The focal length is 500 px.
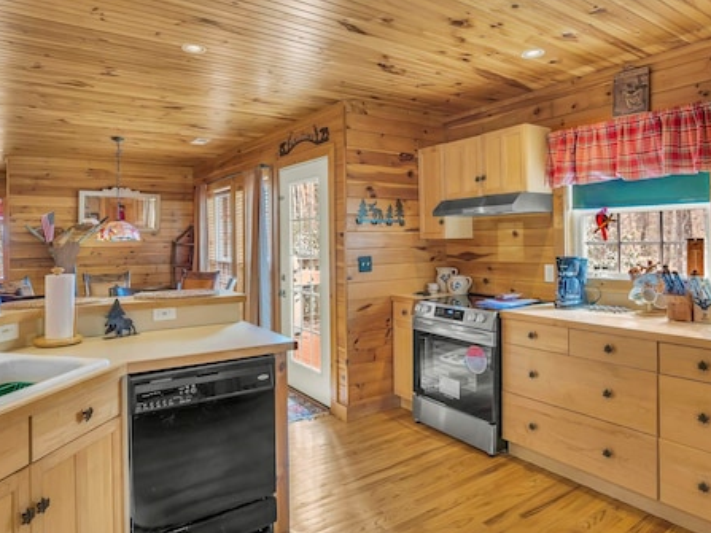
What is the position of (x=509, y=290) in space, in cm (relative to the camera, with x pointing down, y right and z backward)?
(17, 117, -380)

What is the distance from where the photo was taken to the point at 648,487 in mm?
2493

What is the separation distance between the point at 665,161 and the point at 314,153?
253 cm

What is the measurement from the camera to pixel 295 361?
466cm

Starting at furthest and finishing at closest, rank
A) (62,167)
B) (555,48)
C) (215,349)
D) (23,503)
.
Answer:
1. (62,167)
2. (555,48)
3. (215,349)
4. (23,503)

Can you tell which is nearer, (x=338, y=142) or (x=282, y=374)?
(x=282, y=374)

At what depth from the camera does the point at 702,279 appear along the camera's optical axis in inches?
103

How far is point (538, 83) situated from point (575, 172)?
687 millimetres

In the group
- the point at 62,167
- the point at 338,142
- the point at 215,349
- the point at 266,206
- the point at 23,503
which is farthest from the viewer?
the point at 62,167

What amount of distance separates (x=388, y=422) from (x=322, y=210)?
171 centimetres

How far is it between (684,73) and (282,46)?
90.3 inches

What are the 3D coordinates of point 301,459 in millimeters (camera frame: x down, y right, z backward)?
(1196, -337, -3208)

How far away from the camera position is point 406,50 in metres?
2.78

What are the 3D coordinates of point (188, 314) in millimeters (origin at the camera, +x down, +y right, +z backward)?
(260, -929, -2813)

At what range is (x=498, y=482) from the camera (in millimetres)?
2882

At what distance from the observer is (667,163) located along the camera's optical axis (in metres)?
2.77

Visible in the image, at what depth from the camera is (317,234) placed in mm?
4201

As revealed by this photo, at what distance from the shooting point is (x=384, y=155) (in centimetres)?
394

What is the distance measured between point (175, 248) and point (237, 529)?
17.4 ft

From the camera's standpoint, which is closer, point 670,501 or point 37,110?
point 670,501

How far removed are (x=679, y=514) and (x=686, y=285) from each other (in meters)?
1.12

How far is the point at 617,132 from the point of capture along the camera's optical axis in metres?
3.00
